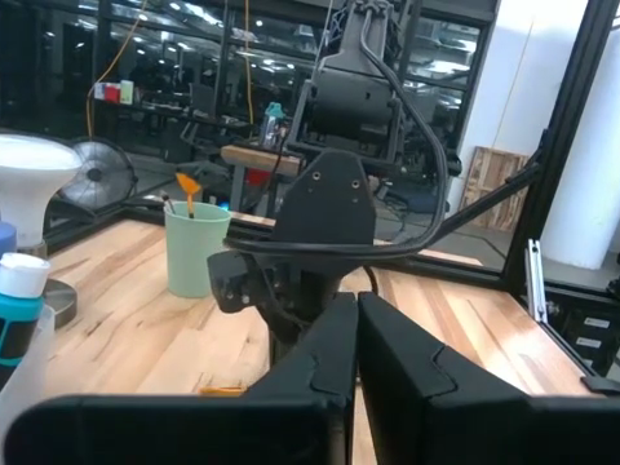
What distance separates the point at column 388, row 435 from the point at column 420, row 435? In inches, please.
Just about 0.7 inches.
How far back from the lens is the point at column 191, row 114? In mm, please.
Somewhere near 3704 millimeters.
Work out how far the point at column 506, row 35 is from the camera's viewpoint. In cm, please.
It's roughly 414.2 centimeters from the lens.
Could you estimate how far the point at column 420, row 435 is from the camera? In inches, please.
Roughly 2.3 inches.
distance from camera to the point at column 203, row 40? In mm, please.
Somewhere near 3965 millimeters.
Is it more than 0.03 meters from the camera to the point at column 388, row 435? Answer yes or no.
yes
